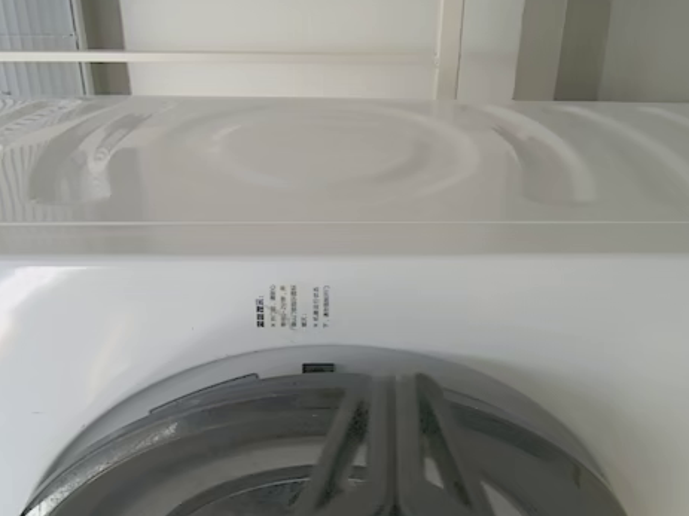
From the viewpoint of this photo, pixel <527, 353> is 16.8 in away.
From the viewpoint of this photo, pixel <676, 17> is 35.5 in away.
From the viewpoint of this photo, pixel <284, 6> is 44.2 in away.
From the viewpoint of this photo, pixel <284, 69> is 45.3 in away.
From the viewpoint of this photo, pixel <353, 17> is 44.6 in away.
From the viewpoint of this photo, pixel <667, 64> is 37.0 in away.
